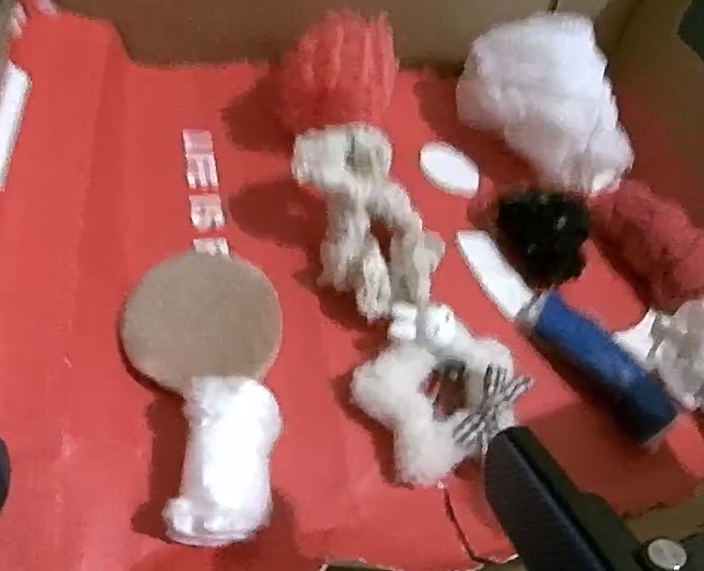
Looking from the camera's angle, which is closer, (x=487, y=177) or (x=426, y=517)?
(x=426, y=517)

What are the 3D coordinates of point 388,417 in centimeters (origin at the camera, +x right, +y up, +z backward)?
(1.2, -4.2, -18.0)

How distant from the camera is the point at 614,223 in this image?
0.870 feet

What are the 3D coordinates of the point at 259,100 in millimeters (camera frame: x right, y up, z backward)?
(-43, 90, -269)

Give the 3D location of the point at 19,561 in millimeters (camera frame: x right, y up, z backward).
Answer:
(-82, -73, -118)

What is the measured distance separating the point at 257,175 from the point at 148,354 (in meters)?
0.100

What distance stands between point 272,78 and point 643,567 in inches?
10.64

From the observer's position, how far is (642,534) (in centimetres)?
16.1

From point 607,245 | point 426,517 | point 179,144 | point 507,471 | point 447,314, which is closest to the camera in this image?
point 507,471

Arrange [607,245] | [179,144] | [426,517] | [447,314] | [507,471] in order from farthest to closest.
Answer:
[607,245], [179,144], [447,314], [426,517], [507,471]

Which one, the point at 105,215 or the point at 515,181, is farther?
the point at 515,181

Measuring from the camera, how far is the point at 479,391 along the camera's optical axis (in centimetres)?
18.8

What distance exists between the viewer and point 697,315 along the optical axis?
0.234m

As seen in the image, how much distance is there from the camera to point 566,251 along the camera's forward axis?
9.16 inches

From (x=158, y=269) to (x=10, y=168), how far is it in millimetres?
65

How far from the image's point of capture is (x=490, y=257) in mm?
244

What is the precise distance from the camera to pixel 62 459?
0.143 meters

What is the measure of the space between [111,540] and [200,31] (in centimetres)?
23.3

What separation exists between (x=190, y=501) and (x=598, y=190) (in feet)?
0.810

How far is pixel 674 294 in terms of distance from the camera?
0.811ft

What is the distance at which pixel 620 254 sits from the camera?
272mm

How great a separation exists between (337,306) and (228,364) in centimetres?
4.9

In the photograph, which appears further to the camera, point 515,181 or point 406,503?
point 515,181
